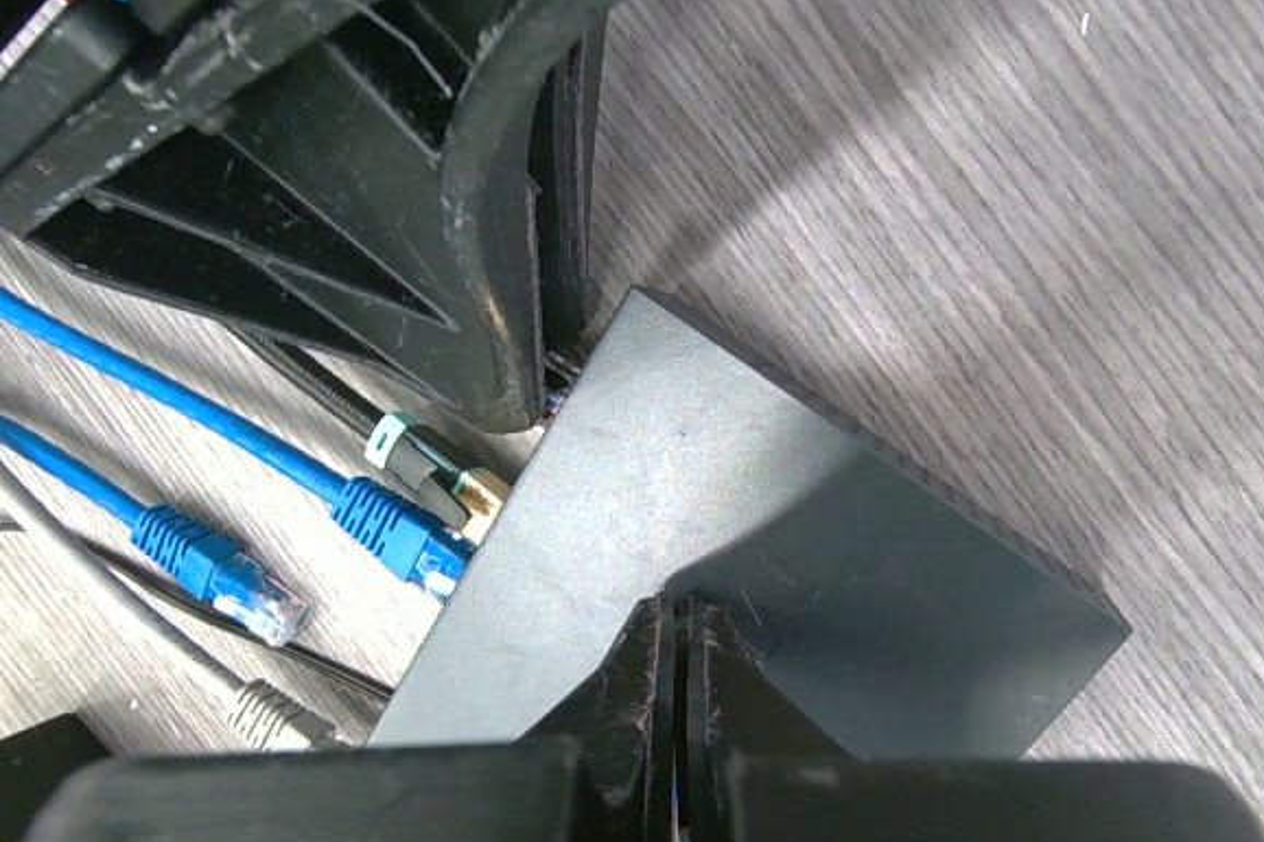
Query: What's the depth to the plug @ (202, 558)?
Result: 0.196 meters
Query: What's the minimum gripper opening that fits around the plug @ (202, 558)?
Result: 0.014 meters
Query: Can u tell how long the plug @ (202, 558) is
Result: 0.045 meters
